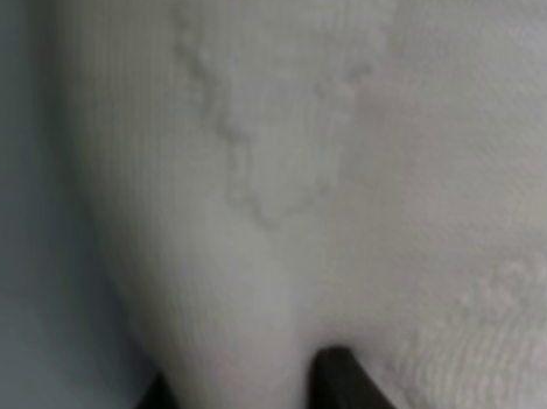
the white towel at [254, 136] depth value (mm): 98
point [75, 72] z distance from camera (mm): 98
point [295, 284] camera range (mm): 106
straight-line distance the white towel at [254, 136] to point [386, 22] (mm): 23
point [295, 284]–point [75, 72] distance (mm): 44
